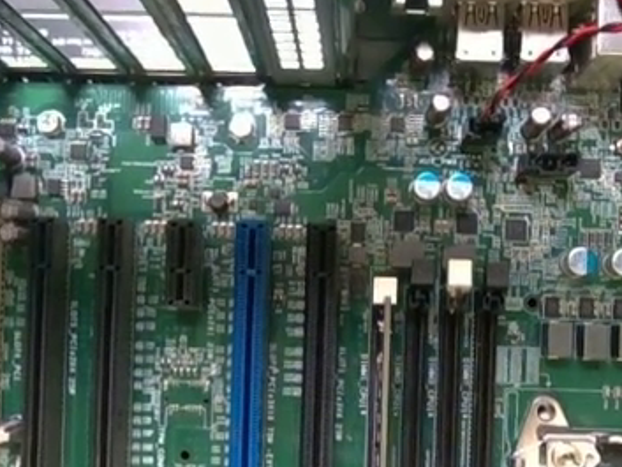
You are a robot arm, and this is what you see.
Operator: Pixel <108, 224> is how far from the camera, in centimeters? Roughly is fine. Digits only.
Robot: 20
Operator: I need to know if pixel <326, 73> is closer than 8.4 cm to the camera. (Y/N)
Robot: N
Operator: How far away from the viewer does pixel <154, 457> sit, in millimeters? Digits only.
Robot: 204
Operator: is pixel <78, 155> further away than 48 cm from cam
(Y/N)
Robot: N
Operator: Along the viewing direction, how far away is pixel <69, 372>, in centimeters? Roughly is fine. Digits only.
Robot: 21
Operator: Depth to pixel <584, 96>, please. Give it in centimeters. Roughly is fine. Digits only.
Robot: 21
